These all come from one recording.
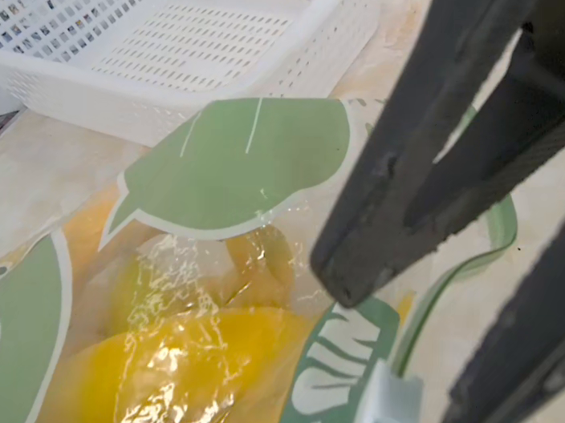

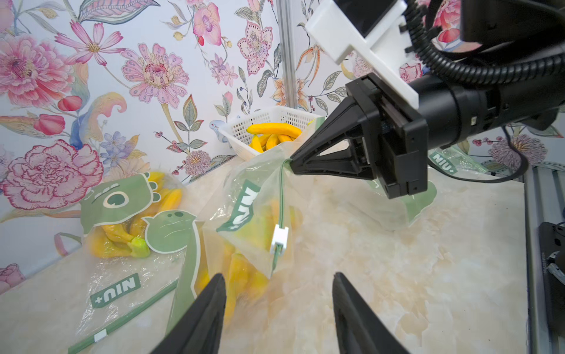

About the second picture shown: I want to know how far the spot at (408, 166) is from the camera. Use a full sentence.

The camera is separated from the spot at (408, 166) by 13.8 cm.

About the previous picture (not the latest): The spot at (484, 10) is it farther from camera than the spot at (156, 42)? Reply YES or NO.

NO

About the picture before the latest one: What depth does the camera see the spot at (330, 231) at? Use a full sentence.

The distance between the lens and the spot at (330, 231) is 8.8 cm.

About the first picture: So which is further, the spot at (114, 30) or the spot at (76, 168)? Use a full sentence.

Comparing the spot at (76, 168) and the spot at (114, 30), the more distant object is the spot at (114, 30).

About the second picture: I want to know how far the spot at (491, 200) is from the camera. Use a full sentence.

From the lens, the spot at (491, 200) is about 41.3 cm away.

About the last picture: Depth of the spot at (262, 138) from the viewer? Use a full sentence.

The spot at (262, 138) lies at roughly 70.5 cm from the camera.

